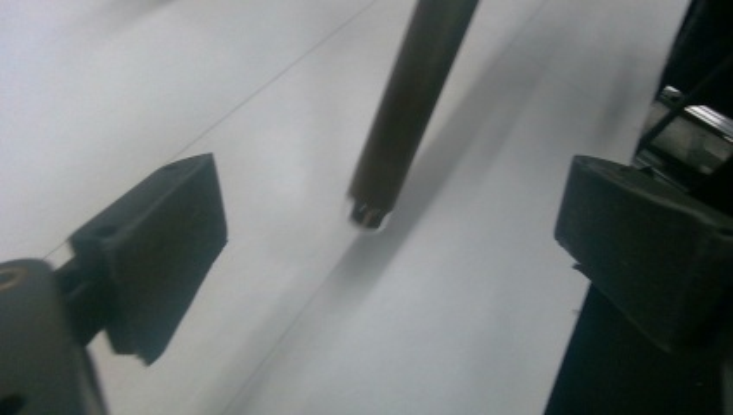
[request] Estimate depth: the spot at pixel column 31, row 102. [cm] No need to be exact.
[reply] Roughly 17 centimetres from the viewpoint.
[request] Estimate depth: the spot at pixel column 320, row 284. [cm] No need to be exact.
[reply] Roughly 16 centimetres from the viewpoint.
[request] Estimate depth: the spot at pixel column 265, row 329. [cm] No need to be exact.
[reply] Roughly 15 centimetres from the viewpoint.
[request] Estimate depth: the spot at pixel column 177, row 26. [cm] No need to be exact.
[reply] Roughly 21 centimetres from the viewpoint.
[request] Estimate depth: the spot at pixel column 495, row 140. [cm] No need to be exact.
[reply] Roughly 22 centimetres from the viewpoint.
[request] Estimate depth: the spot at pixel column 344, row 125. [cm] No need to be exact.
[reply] Roughly 21 centimetres from the viewpoint.
